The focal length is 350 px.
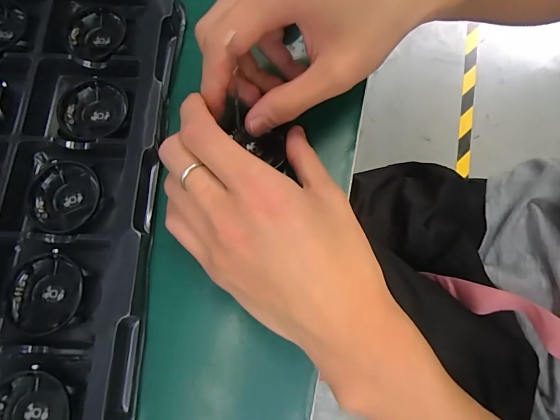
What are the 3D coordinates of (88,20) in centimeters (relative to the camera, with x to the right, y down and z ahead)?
(-13.8, -13.6, 25.1)

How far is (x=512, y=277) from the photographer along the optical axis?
0.343 m

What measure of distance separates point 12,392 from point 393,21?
28.7 cm

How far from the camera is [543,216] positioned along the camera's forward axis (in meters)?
0.354

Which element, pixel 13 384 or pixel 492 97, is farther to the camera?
pixel 492 97

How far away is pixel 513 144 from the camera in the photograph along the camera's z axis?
3.722 ft

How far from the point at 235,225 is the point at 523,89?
1.311 m

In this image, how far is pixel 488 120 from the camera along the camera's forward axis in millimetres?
1152

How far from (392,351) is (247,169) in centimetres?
11.1

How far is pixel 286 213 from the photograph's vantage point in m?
0.158

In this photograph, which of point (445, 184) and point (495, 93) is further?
point (495, 93)

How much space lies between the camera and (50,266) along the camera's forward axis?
20.3 cm

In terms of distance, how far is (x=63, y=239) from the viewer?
0.203 meters

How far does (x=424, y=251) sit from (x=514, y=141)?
1.009m

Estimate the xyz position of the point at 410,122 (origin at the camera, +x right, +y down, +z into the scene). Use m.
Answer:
(0.417, -0.281, 1.116)

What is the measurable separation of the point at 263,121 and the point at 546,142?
1.253m

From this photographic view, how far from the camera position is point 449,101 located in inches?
43.58

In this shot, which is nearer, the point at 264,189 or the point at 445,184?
the point at 264,189

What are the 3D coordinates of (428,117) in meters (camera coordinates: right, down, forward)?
(0.473, -0.293, 1.110)

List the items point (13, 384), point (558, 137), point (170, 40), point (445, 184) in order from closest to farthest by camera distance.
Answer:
1. point (13, 384)
2. point (170, 40)
3. point (445, 184)
4. point (558, 137)

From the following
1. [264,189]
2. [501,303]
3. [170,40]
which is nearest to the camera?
[264,189]

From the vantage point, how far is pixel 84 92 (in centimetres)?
23.4

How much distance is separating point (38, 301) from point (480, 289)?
36.4 centimetres
